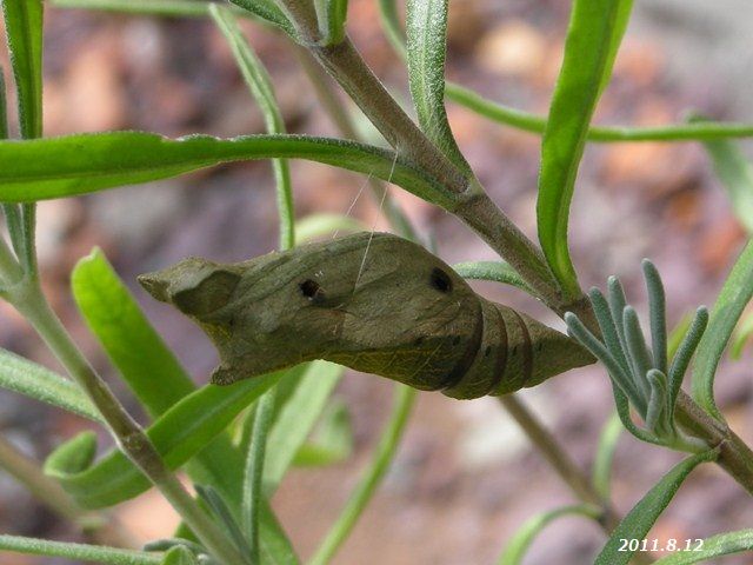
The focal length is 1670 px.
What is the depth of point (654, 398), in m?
0.10
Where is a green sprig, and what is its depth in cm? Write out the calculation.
Position in the image: (640, 358)
Endpoints: (612, 278), (673, 447)
Size in pixels = √((673 - 612)² + (447 - 278)²) = 180 px
Actual size ≈ 1.1 cm
Distance = focal length × actual size / size in pixels = 1670 × 1.1 / 180 = 10.2 cm
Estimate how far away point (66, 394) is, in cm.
12.2
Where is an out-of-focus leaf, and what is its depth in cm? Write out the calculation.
Position in the image: (166, 438)
Endpoints: (72, 494), (279, 374)
Size in pixels = √((279 - 72)² + (494 - 374)²) = 239 px
Actual size ≈ 1.7 cm
Distance = focal length × actual size / size in pixels = 1670 × 1.7 / 239 = 11.9 cm
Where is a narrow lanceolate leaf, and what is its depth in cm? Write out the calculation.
Position in the image: (148, 363)
Endpoints: (80, 261), (238, 509)
Size in pixels = √((238 - 80)² + (509 - 261)²) = 294 px
Actual size ≈ 2.3 cm
Distance = focal length × actual size / size in pixels = 1670 × 2.3 / 294 = 13.1 cm
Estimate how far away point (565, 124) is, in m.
0.10
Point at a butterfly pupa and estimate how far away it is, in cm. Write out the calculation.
Position in the image: (365, 318)
Endpoints: (139, 279), (591, 357)
Size in pixels = √((591 - 139)² + (357 - 279)²) = 459 px
Actual size ≈ 2.8 cm
Distance = focal length × actual size / size in pixels = 1670 × 2.8 / 459 = 10.2 cm
